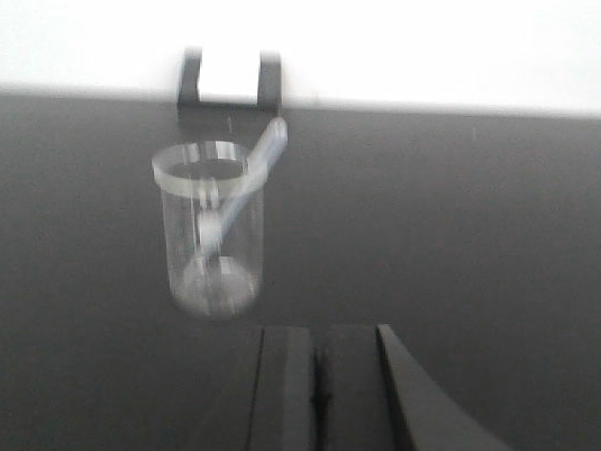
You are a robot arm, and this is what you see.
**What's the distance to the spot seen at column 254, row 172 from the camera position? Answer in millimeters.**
361 mm

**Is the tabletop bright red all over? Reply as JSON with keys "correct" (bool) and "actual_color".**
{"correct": false, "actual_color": "dark grey or black"}

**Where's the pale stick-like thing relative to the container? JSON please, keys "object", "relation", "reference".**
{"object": "pale stick-like object", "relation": "in", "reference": "clear container"}

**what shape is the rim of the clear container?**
round, a ring

